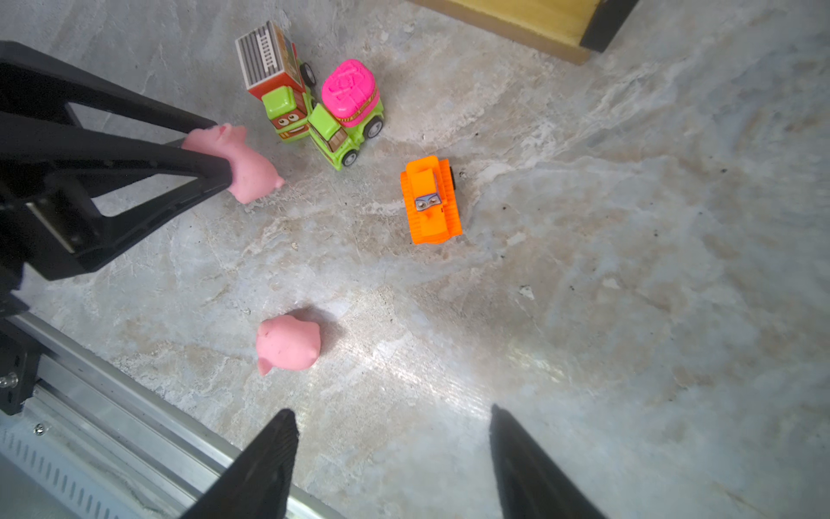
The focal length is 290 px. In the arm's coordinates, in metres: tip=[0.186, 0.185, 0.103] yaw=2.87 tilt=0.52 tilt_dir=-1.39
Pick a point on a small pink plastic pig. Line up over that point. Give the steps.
Small pink plastic pig: pixel (286, 336)
Where the gripper would land: (426, 343)
Error right in the picture ~ -0.083 m
Error up in the picture ~ 0.006 m
Picture right, in the arm's axes = (cos(yaw), sin(yaw)) = (cos(2.87), sin(2.87)) = (-0.963, 0.268)
Picture up, in the arm's axes = (-sin(yaw), cos(yaw)) = (-0.268, -0.963)
Move = error right * picture right + error up * picture up = -0.083 * (-0.963, 0.268) + 0.006 * (-0.268, -0.963) = (0.078, -0.028) m
New position = tip + move = (0.186, 0.185) + (0.078, -0.028) = (0.264, 0.157) m
Length of the move = sqrt(0.078**2 + (-0.028)**2) = 0.083 m
Lined up before the move (within 0.02 m)? 0.083 >= 0.02, so no
